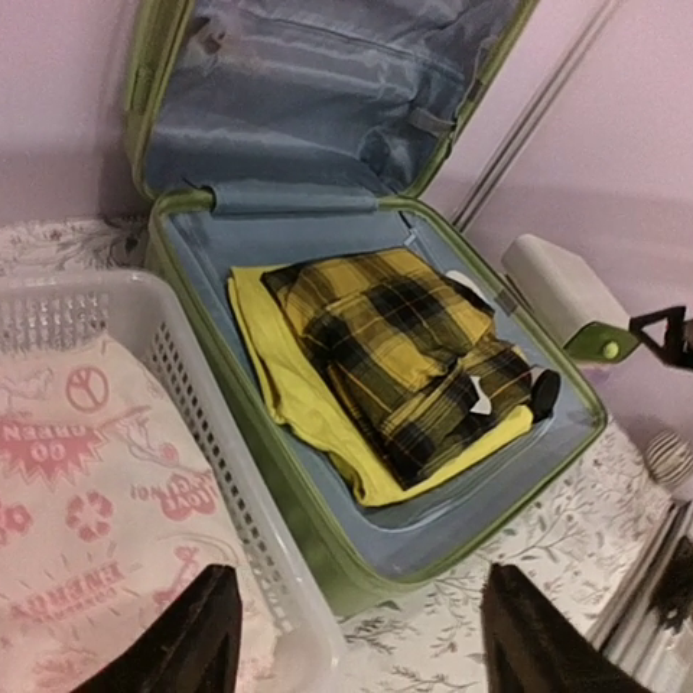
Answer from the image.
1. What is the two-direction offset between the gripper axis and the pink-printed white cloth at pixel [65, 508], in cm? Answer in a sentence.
To center the pink-printed white cloth at pixel [65, 508] on the tool axis, the gripper moves 17.1 centimeters to the left and 10.3 centimeters down.
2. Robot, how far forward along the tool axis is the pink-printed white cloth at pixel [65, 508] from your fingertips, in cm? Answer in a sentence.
Along where the gripper points, the separation between its tips and the pink-printed white cloth is 11.0 centimeters.
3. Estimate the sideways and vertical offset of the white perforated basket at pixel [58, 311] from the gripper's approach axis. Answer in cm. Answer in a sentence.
To center the white perforated basket at pixel [58, 311] on the tool axis, the gripper moves 24.1 centimeters to the left and 3.8 centimeters down.
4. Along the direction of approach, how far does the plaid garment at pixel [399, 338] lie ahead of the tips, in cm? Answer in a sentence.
The approach depth from the fingertips to the plaid garment is about 35.0 centimeters.
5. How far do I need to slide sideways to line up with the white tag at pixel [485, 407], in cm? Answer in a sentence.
With respect to the gripper tips, the lateral displacement of the white tag at pixel [485, 407] is 11.6 centimeters to the right.
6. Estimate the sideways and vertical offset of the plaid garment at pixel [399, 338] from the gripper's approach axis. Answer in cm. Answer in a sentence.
The alignment correction needed for the plaid garment at pixel [399, 338] in the gripper's own frame is 3.4 centimeters to the right and 10.8 centimeters down.
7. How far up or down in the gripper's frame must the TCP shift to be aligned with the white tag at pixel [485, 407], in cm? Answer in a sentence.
The up/down offset of the white tag at pixel [485, 407] from the tool axis, in gripper coordinates, is 16.5 centimeters down.
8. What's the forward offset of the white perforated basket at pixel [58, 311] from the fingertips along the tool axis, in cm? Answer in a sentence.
In the pointing direction, the distance still to close between the jaws and the white perforated basket is 25.3 centimeters.
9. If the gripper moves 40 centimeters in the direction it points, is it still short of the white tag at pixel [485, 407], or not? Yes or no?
No.
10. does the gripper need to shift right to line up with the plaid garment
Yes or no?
Yes.
